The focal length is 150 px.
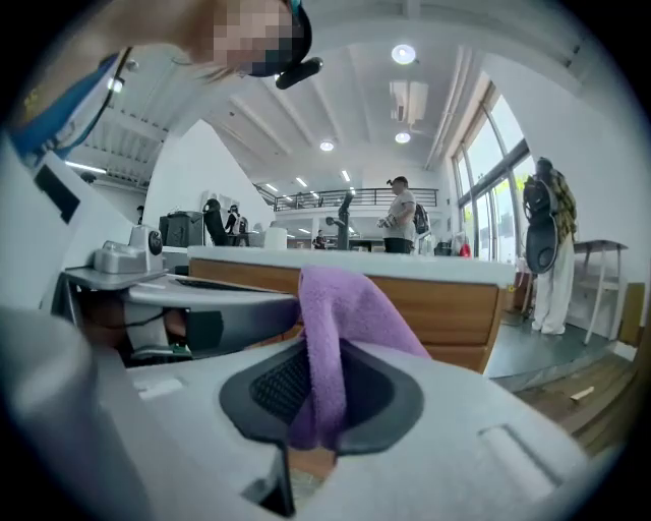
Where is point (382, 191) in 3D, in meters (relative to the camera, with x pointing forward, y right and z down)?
(6.064, 2.371, -2.958)

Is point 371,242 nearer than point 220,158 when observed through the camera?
Yes

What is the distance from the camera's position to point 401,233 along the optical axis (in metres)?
1.796

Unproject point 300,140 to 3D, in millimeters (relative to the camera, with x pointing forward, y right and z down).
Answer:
(6374, -1333, -5891)

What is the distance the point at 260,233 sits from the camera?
1.258 meters

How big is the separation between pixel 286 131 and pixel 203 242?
6.760m

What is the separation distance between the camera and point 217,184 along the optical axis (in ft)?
10.148

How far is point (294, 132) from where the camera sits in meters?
5.823

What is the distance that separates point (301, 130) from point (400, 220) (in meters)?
6.847

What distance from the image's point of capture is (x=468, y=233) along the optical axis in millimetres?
3683

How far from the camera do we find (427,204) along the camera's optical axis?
5.415 metres

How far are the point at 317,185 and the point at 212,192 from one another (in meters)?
5.499

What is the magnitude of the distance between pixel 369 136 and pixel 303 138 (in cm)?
312.8

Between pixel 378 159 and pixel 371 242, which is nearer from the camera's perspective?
pixel 371 242

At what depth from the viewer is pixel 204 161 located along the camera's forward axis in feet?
8.565

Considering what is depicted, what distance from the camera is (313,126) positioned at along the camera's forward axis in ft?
17.884

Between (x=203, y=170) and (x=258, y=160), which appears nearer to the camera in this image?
(x=203, y=170)
